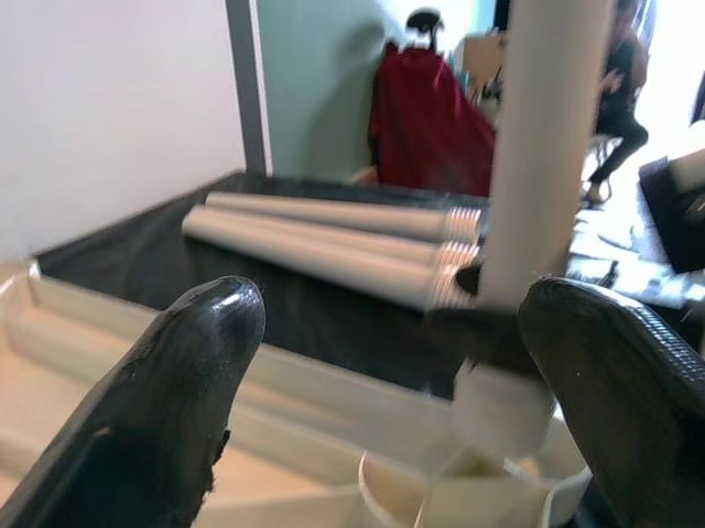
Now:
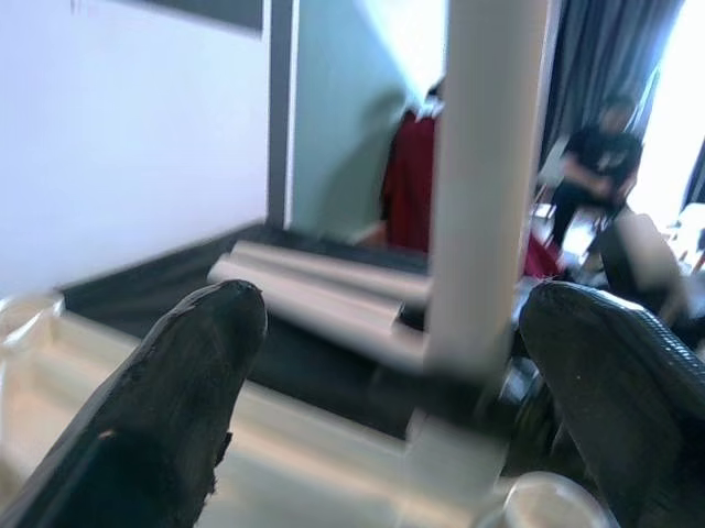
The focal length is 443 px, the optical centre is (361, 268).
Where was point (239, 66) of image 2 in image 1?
[191, 6]
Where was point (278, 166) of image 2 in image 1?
[250, 113]
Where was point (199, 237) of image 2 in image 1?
[175, 192]
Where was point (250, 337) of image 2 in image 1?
on the gripper
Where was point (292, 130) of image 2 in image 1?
[260, 73]
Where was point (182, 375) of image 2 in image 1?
on the gripper
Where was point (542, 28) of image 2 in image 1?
out of view
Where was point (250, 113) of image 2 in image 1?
[211, 58]
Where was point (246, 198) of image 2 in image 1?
[219, 149]
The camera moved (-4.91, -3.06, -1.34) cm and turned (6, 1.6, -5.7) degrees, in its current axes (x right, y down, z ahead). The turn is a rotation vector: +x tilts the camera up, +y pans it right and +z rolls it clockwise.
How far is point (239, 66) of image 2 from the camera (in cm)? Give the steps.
Same point in image 1: (191, 6)
Lens distortion: too large to triangulate
Depth ≈ 80.5 cm
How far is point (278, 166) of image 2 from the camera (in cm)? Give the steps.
Same point in image 1: (250, 113)
Lens distortion: small
Without the rotation = (250, 113) rotated by (-6, -1.6, 5.7) degrees = (254, 152)
Disparity in x = 254 − 278 = -24 px
Pixels from centre = 254 − 361 = -107 px
Depth = (focal length × move right − pixels from centre × move ahead) / disparity = (443 × (-4.91) − (-107) × (-1.34)) / (-24) = (-2175.13 − 143.38) / (-24) = -2318.51 / (-24) = 96.6 cm
